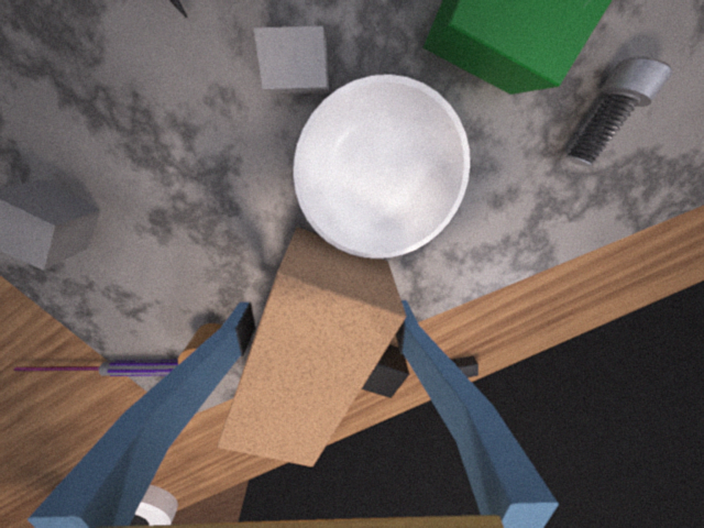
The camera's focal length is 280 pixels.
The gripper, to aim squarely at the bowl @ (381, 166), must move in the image up.
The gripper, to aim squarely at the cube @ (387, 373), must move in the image down.
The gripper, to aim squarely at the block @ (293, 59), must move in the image up.
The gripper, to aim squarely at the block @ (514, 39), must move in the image up.
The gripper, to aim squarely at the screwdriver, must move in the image down.
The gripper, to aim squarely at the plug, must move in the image down.
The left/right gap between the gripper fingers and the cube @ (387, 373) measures 5cm right.
